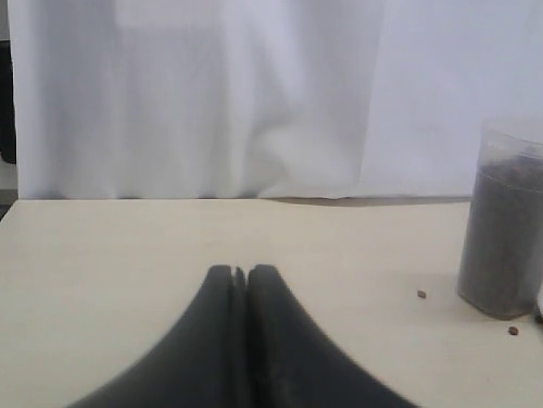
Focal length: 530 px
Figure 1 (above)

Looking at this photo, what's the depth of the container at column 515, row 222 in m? About 0.477 meters from the camera.
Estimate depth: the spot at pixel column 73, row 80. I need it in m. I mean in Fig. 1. The spot at pixel column 73, row 80 sits about 0.664 meters away.
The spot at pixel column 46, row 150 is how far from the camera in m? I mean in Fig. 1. 0.710 meters, roughly.
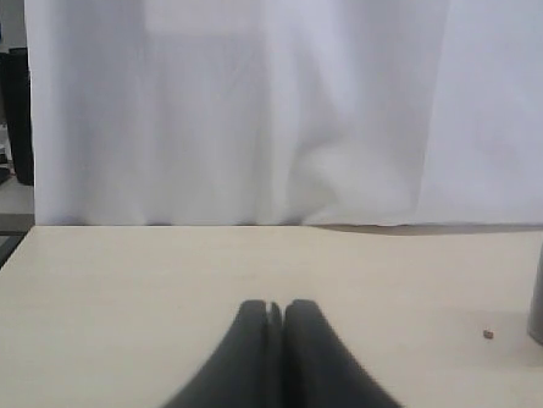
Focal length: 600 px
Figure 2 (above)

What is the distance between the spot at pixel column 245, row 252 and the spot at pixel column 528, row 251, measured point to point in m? They're about 0.331 meters apart.
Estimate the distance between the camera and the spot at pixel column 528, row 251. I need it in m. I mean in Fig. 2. Roughly 0.699 meters.
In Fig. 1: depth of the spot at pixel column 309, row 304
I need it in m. The depth is 0.538 meters.
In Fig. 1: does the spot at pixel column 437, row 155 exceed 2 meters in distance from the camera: No.
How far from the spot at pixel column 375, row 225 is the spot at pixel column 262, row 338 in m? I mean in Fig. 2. Roughly 0.678 meters.
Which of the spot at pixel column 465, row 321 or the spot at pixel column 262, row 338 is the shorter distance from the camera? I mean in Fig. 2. Pretty sure it's the spot at pixel column 262, row 338.
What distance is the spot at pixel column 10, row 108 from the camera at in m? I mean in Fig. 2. It's roughly 0.911 meters from the lens.
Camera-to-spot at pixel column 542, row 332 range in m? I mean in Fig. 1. Looks like 0.511 meters.
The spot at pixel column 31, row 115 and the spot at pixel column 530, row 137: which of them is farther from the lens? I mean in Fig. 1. That's the spot at pixel column 31, row 115.
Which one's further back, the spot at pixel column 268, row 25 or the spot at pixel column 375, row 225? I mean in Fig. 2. It would be the spot at pixel column 375, row 225.
